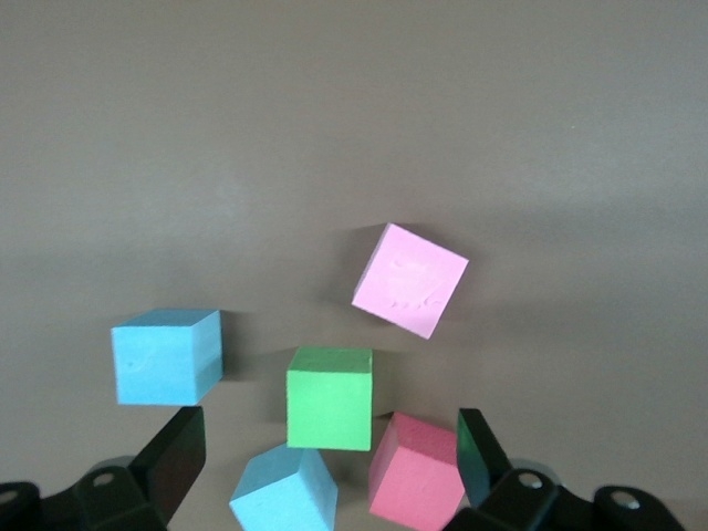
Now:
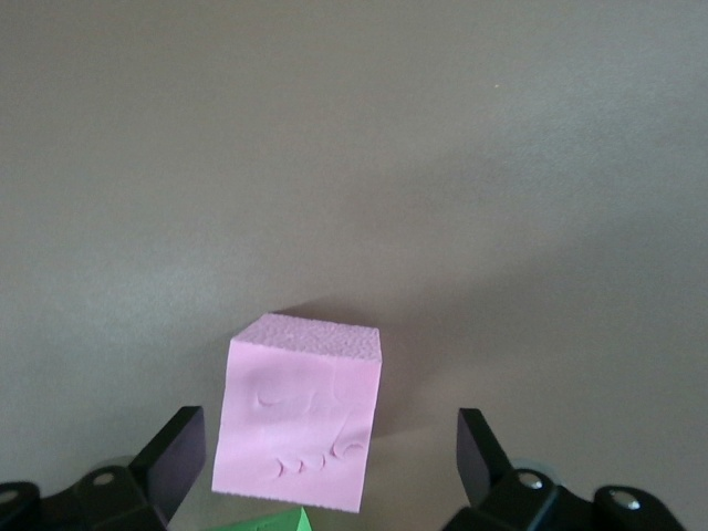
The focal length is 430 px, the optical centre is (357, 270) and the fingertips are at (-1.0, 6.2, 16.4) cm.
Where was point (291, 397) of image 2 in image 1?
[413, 265]
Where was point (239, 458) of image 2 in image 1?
[374, 290]
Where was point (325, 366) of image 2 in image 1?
[438, 254]
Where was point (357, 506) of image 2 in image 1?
[428, 336]
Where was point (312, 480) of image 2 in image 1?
[409, 314]
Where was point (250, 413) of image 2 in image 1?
[388, 267]
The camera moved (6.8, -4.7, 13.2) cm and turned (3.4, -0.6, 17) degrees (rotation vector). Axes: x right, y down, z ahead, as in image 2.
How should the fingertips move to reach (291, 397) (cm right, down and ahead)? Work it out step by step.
In image 1: (413, 265)
Lens distortion: small
Corrected for the turn = (413, 265) rotated by (-3.4, 0.6, -17) degrees = (417, 273)
Disparity in x = 417 - 291 = 126 px
Pixels from centre = 417 - 357 = 60 px
Depth = (focal length * move right - pixels from centre * move ahead) / disparity = (430 * 6.8 - 60 * 13.2) / 126 = (2924 - 792) / 126 = 2132 / 126 = 16.9 cm
Right of the camera = (x - centre x) * depth / focal length = (291 - 357) * 16.9 / 430 = -2.6 cm
Down from the camera = (y - centre y) * depth / focal length = (397 - 270) * 16.9 / 430 = 5.0 cm
Offset = (right, down, depth) - fingertips = (-2.6, 5.0, 16.9) - (-1.0, 6.2, 16.4) = (-1.6, -1.2, 0.5) cm
Between the fingers? maybe
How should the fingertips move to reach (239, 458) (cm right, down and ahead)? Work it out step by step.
In image 1: (374, 290)
Lens distortion: small
Corrected for the turn = (374, 290) rotated by (-3.4, 0.6, -17) degrees = (387, 309)
Disparity in y = 309 - 458 = -149 px
Pixels from centre = 309 - 270 = 39 px
Depth = (focal length * move down - pixels from centre * move ahead) / disparity = (430 * (-4.7) - 39 * 13.2) / (-149) = (-2021 - 514.8) / (-149) = -2535.8 / (-149) = 17.0 cm
Right of the camera = (x - centre x) * depth / focal length = (239 - 357) * 17.0 / 430 = -4.7 cm
Down from the camera = (y - centre y) * depth / focal length = (458 - 270) * 17.0 / 430 = 7.4 cm
Offset = (right, down, depth) - fingertips = (-4.7, 7.4, 17.0) - (-1.0, 6.2, 16.4) = (-3.7, 1.2, 0.6) cm
Between the fingers? maybe
